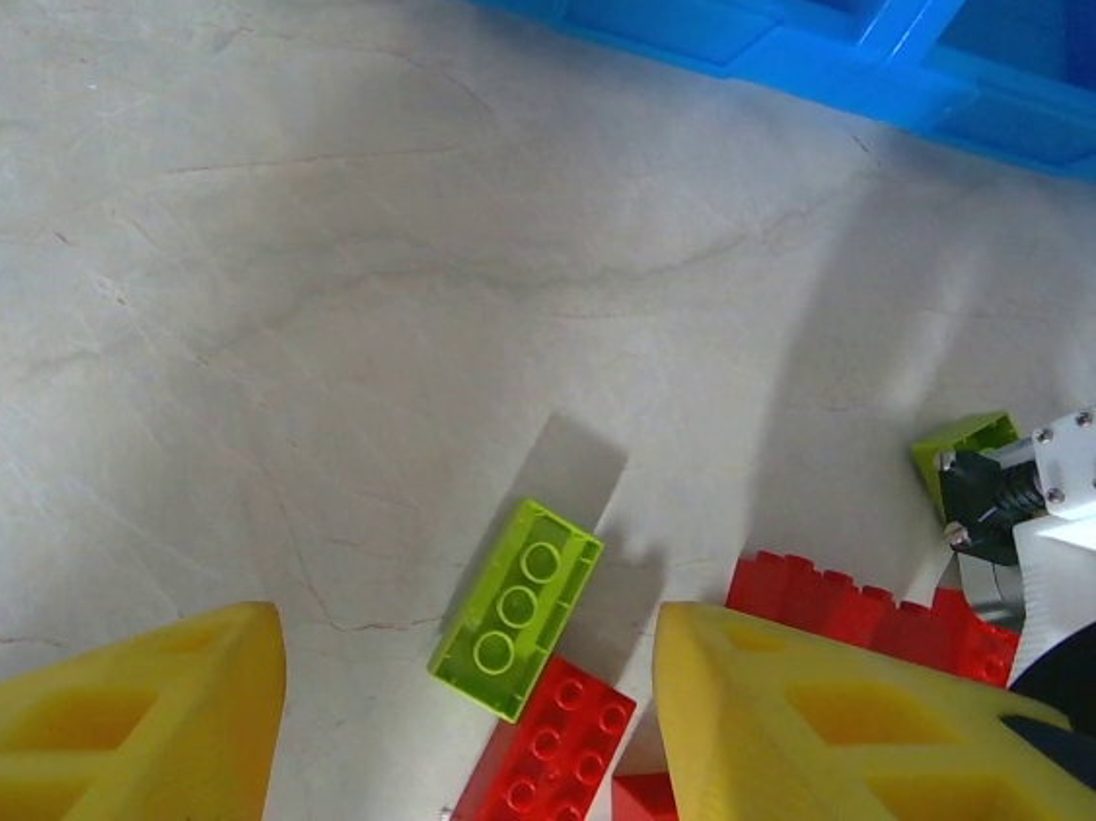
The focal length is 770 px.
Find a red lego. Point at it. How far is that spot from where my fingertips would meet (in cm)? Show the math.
Where the fingertips would meet: pixel (468, 645), depth ≈ 9.3 cm
Red lego: pixel (549, 763), depth ≈ 23.2 cm
Forward = object depth - fingertip depth = 23.2 - 9.3 = 13.9 cm
Right of the fingertips ≈ 2.6 cm
Down from the fingertips ≈ 8.9 cm
Straight-line distance = √(forward² + right² + down²) = √(13.9² + 2.6² + 8.9²) = 16.7 cm
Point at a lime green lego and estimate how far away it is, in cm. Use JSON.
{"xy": [516, 606], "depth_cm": 24.7}
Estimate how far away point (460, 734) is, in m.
0.247
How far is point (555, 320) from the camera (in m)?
0.278
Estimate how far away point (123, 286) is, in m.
0.247
